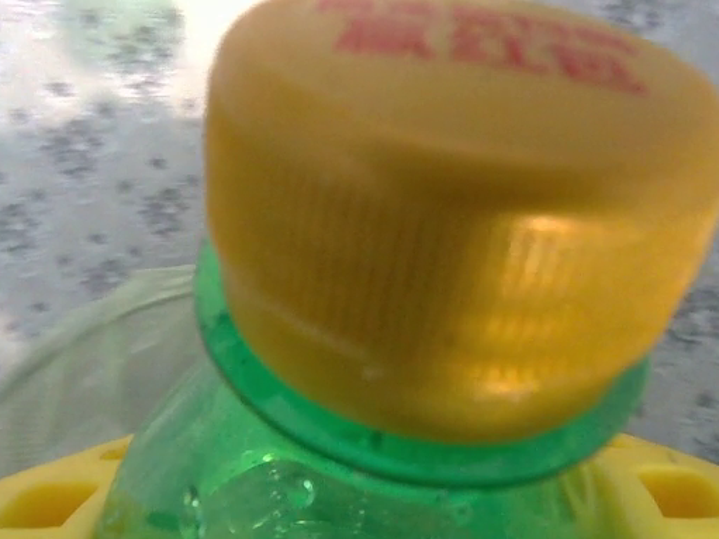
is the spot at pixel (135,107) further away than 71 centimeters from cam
no

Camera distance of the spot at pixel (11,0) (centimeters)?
33.3 centimeters

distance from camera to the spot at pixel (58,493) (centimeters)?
7.2 centimeters

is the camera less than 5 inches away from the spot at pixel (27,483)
yes

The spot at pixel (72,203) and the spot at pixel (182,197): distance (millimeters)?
84 millimeters

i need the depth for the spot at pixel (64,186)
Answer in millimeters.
418 millimeters

